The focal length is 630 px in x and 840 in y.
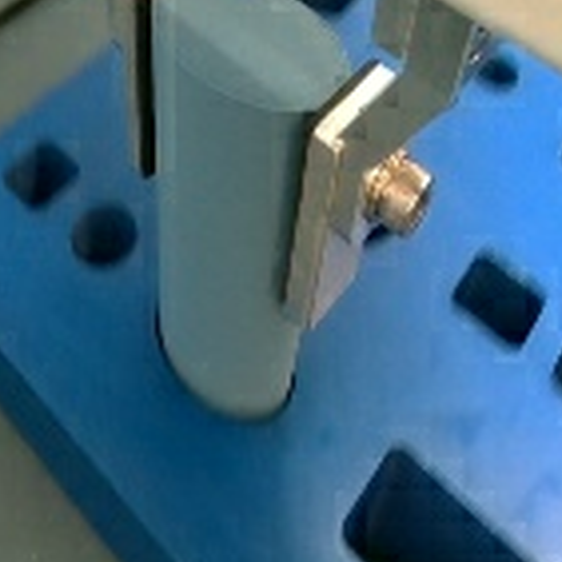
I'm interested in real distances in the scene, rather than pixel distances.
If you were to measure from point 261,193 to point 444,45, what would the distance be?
0.137 feet

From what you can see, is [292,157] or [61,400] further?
[61,400]

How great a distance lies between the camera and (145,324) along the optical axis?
0.190 m

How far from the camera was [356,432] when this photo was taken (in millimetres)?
178

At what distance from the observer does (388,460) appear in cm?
18.0

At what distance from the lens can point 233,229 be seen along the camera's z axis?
0.446ft

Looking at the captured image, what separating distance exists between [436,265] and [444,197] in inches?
0.98

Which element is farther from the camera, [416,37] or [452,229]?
[452,229]

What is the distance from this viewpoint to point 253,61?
0.410 ft

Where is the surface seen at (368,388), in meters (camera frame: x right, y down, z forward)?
(0.025, 0.024, 0.186)

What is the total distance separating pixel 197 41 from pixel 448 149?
13.9 cm

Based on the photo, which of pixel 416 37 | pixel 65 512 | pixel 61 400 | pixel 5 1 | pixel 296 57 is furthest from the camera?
pixel 5 1

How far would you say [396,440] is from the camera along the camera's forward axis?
0.584 feet

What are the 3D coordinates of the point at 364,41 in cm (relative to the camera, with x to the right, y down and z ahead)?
(3.4, -7.3, 26.9)

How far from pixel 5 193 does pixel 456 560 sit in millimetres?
172

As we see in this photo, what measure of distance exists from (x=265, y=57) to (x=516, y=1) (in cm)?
6.1

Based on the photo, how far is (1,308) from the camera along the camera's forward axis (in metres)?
0.187

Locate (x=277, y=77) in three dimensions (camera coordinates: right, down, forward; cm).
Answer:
(-0.1, -2.9, 12.4)

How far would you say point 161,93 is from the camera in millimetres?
134

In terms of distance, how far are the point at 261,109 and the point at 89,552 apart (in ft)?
0.454

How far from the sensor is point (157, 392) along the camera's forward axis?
0.584 feet

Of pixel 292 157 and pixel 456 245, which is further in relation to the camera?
pixel 456 245

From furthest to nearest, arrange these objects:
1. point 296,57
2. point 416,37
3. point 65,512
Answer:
point 65,512
point 296,57
point 416,37
